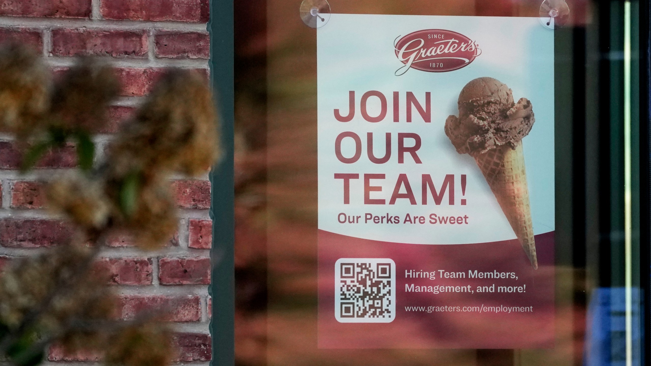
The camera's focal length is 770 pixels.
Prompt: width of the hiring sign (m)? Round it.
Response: 0.4 m or so.

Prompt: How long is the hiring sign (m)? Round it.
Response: I'd put the hiring sign at 0.6 m.

